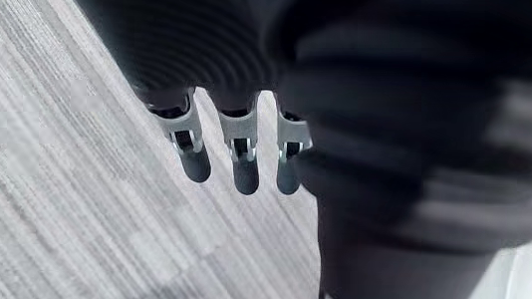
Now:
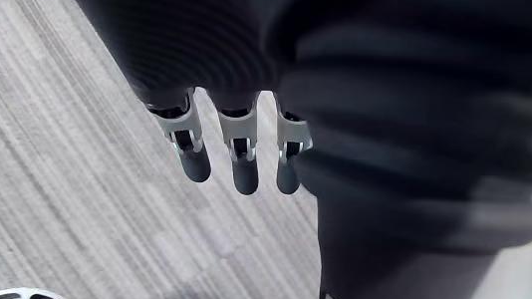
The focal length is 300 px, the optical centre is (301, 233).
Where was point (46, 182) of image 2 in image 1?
[8, 181]
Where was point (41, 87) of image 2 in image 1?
[1, 75]
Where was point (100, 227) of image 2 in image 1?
[69, 229]
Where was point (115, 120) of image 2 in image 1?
[84, 112]
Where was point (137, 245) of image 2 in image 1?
[112, 247]
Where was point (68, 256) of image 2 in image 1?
[35, 260]
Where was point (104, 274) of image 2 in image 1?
[75, 279]
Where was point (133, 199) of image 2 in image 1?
[106, 198]
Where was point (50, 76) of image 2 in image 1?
[11, 62]
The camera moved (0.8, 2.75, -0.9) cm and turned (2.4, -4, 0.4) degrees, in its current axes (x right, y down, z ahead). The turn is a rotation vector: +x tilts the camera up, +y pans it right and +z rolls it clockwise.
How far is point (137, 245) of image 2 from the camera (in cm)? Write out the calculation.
Match in image 1: (112, 247)
Lens distortion: small
Corrected for the turn = (112, 247) rotated by (-2.4, 4, -0.4) degrees = (140, 260)
Parallax in y = 260 − 245 = 15 px
Pixels from centre = 260 − 233 = 27 px
Depth = (focal length × move down − pixels from centre × move ahead) / parallax = (300 × 2.75 − 27 × (-0.9)) / 15 = (825 − (-24.3)) / 15 = 849.3 / 15 = 56.6 cm
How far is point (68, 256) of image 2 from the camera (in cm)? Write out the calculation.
Match in image 1: (35, 260)
Lens distortion: small
Corrected for the turn = (35, 260) rotated by (-2.4, 4, -0.4) degrees = (69, 273)
Parallax in y = 273 − 256 = 17 px
Pixels from centre = 273 − 233 = 40 px
Depth = (focal length × move down − pixels from centre × move ahead) / parallax = (300 × 2.75 − 40 × (-0.9)) / 17 = (825 − (-36)) / 17 = 861 / 17 = 50.6 cm
